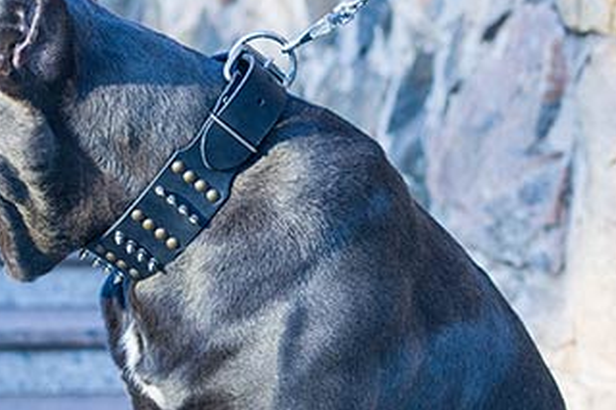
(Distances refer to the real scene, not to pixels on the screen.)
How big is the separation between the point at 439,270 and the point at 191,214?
1.34 feet

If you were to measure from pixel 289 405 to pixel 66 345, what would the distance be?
2.92 meters

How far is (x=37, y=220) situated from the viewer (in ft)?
7.73

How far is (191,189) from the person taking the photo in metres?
2.29

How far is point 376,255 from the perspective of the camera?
2310mm

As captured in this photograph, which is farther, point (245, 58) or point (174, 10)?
point (174, 10)

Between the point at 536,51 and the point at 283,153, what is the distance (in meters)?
1.54

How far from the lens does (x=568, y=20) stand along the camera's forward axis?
3.64m

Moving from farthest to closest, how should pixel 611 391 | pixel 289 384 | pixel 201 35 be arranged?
1. pixel 201 35
2. pixel 611 391
3. pixel 289 384

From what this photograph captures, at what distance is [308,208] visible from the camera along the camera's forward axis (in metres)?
2.29

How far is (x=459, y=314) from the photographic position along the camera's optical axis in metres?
2.46

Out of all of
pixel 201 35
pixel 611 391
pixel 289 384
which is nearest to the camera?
pixel 289 384

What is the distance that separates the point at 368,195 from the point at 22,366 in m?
2.88

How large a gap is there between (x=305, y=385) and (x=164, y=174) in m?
0.36

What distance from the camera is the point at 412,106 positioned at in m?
4.35

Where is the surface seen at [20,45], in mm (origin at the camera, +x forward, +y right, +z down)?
(2241, -392, -218)

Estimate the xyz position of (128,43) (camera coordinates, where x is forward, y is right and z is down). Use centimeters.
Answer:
(236, -26, -23)

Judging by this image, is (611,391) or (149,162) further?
(611,391)

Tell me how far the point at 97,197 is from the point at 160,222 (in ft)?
0.37

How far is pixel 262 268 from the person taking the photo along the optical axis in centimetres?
225

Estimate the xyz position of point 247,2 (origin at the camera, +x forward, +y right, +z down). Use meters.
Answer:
(5.60, -0.21, -0.68)

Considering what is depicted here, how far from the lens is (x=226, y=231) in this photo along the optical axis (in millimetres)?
2284

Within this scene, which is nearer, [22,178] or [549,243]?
[22,178]
